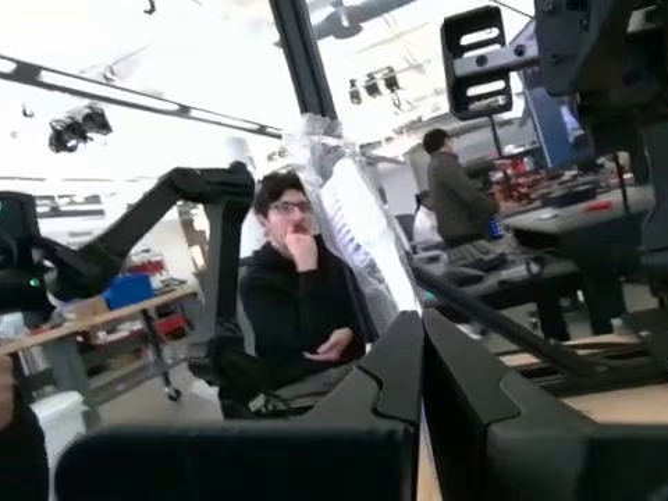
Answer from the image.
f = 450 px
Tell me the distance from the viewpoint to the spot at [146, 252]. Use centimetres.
476.9 centimetres
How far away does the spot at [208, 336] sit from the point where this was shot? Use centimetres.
64.3 centimetres
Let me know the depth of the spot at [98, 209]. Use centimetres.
436.6 centimetres
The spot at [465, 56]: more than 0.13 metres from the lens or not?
yes
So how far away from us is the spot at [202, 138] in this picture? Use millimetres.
4234 millimetres
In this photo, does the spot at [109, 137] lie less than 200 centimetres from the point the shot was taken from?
no
